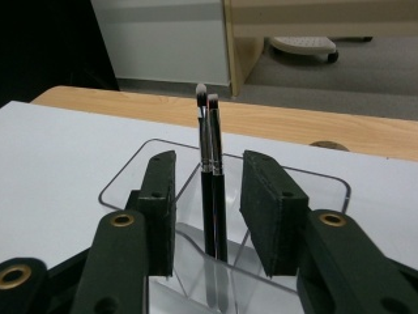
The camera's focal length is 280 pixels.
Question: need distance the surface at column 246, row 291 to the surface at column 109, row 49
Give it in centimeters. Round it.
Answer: 176 centimeters.

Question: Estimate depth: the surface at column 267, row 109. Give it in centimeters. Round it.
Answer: 41 centimeters.

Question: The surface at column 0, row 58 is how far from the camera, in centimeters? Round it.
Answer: 118 centimeters.

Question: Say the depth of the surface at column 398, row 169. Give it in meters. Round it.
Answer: 0.28 meters.

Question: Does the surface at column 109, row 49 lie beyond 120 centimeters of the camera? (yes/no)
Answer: Yes.

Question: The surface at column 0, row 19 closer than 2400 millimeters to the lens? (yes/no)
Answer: Yes.

